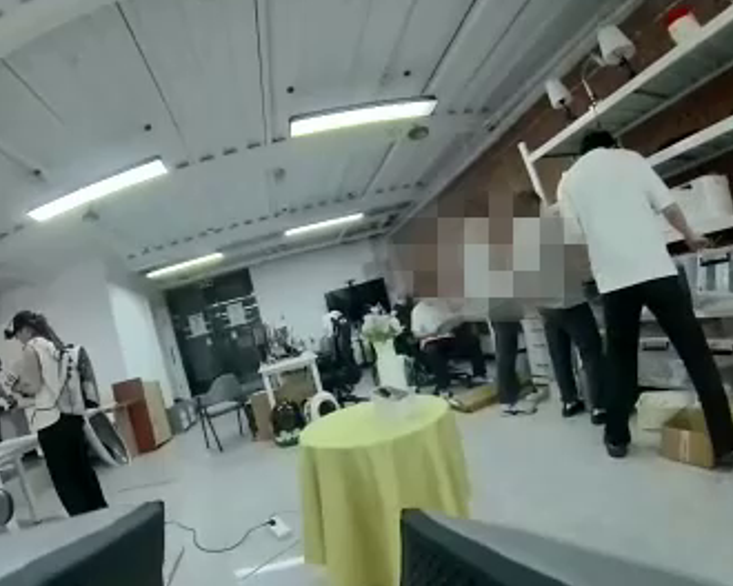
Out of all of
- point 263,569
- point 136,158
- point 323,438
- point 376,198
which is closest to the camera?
point 323,438

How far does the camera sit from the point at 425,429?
0.855 m

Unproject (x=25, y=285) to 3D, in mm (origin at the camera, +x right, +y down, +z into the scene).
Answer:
(-4656, -335, 3204)

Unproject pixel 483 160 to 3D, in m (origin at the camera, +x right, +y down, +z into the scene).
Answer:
(1.409, -1.574, 4.038)

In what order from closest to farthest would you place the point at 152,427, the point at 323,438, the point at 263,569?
the point at 323,438, the point at 263,569, the point at 152,427

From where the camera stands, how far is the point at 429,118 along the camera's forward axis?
361.7cm

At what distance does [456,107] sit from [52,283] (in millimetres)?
5458

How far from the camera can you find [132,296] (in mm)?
4223

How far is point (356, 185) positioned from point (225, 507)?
14.234 ft

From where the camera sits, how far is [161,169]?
213.9 cm

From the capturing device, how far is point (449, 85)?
3100mm

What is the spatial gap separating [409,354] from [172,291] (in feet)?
11.481

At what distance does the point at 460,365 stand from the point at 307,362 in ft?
6.083

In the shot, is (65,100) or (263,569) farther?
(65,100)

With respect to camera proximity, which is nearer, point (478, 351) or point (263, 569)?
point (263, 569)

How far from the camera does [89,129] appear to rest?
1869 millimetres

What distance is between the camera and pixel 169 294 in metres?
4.479

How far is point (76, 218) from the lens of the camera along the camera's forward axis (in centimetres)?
275.8

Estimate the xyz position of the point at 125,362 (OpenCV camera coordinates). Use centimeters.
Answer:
(-306.9, 82.5, 350.7)

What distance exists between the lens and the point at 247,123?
8.831 ft

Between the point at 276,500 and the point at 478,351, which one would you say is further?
the point at 478,351

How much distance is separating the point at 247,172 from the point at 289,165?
1.597ft

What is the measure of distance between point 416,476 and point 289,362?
254.1cm
